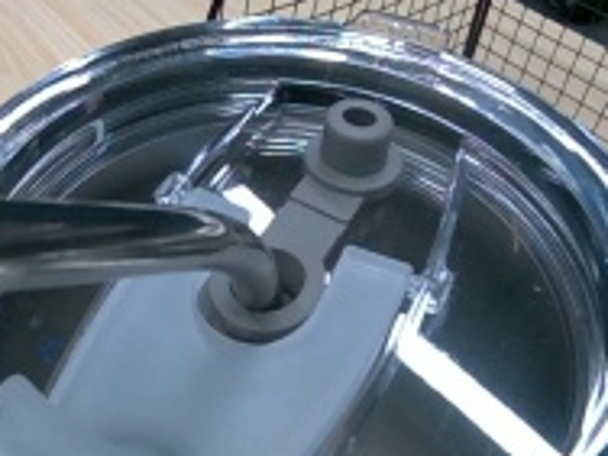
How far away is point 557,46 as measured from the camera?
0.492 meters

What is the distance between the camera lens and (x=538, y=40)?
1.644ft

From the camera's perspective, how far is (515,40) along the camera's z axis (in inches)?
19.61

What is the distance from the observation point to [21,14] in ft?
1.543

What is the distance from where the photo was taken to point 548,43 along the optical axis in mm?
500

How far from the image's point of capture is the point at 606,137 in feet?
1.415

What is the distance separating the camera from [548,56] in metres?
0.487
